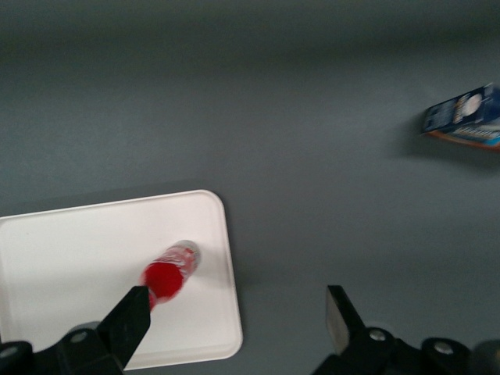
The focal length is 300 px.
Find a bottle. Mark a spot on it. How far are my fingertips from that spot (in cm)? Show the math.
Where the fingertips would meet: at (234, 291), depth ≈ 15.5 cm
Bottle: at (166, 275), depth ≈ 34.6 cm
Ahead = object depth - fingertip depth = 34.6 - 15.5 = 19.1 cm
Right of the fingertips ≈ -9.1 cm
Down from the fingertips ≈ 4.8 cm
Total distance = √(ahead² + right² + down²) = √(19.1² + (-9.1)² + 4.8²) = 21.7 cm
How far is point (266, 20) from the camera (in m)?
0.46
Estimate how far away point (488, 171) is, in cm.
46.0
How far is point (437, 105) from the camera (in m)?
0.43
